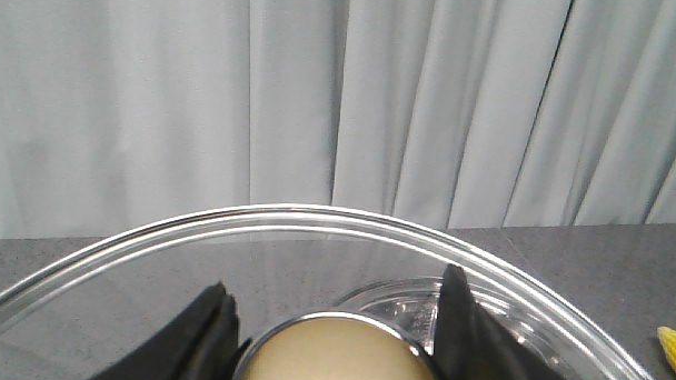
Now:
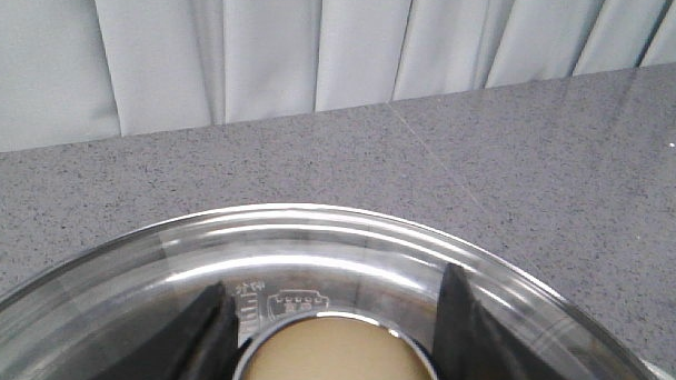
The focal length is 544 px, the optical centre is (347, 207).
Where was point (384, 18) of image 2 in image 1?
[501, 173]
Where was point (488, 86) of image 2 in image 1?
[576, 223]
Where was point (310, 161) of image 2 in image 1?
hidden
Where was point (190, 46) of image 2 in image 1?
[380, 181]
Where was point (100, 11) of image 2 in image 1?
[338, 160]
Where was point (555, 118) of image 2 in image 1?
[626, 252]
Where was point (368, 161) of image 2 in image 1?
hidden
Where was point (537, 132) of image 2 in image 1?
[610, 260]
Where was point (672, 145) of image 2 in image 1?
out of view
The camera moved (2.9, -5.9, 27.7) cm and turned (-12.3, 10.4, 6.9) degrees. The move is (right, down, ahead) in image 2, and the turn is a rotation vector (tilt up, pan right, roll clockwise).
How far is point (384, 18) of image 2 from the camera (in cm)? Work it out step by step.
Same point in image 1: (501, 173)
Lens distortion: small
Without the rotation = (501, 173) rotated by (12.3, -10.4, -6.9) degrees = (390, 43)
Disparity in y = 43 - 18 = 25 px
Pixels from centre = 43 - 207 = -164 px
Depth = (focal length * move down - pixels from centre * move ahead) / disparity = (544 * (-5.9) - (-164) * 27.7) / 25 = (-3209.6 - (-4542.8)) / 25 = 1333.2 / 25 = 53.3 cm
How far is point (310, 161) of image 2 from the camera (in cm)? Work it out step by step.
Same point in image 1: hidden, so can't triangulate
Depth by eye ≈ 50.7 cm
